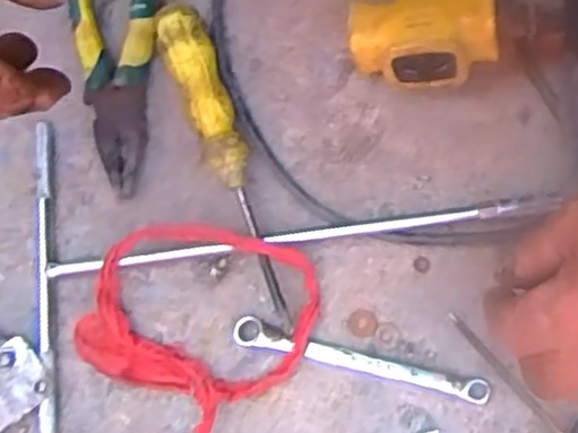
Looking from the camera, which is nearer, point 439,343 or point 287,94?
point 439,343

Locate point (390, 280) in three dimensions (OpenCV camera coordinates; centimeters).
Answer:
(5.7, 3.6, 42.7)

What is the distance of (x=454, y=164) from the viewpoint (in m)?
0.442

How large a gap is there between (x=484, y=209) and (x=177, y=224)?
0.172 meters

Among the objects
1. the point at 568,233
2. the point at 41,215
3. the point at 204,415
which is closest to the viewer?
the point at 568,233

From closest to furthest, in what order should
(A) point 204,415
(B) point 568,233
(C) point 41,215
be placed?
(B) point 568,233 < (A) point 204,415 < (C) point 41,215

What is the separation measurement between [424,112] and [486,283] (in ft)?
0.359

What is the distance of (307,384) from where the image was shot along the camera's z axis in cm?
41.9

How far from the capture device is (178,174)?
0.459 meters

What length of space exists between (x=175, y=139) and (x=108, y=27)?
0.292 feet

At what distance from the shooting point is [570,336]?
301 millimetres

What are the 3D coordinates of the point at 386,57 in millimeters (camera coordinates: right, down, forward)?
(54, -89, 418)

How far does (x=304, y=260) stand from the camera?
429 millimetres

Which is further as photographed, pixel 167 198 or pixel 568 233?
pixel 167 198

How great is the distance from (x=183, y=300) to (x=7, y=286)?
0.332 ft

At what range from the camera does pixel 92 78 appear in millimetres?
461

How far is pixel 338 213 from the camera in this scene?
441mm

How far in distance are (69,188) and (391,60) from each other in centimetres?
20.2

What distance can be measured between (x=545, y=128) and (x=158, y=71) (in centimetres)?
23.6

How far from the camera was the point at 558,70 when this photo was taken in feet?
1.439

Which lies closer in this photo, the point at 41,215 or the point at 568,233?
the point at 568,233

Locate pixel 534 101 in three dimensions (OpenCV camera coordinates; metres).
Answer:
(0.147, -0.069, 0.442)

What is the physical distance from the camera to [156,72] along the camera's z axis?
475mm
